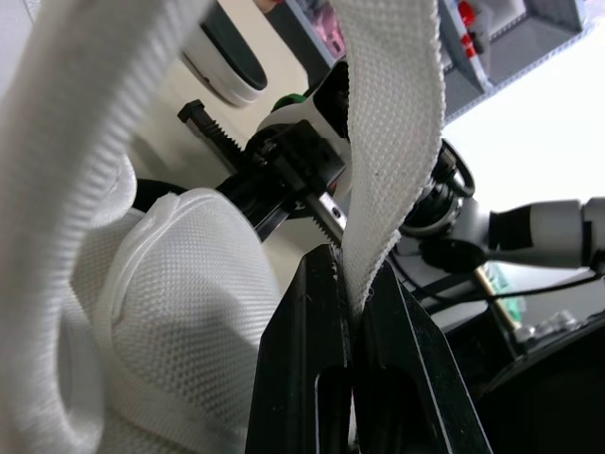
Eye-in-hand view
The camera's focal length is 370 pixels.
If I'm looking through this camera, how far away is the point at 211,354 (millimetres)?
About 84 mm from the camera.

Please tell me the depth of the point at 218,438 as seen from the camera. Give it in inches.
Somewhere near 2.9 in.

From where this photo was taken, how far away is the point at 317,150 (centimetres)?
It's 18.1 cm away.

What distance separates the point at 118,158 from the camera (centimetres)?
About 6.4 cm.

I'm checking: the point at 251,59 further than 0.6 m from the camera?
no

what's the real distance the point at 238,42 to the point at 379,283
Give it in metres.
Close to 0.328 m.

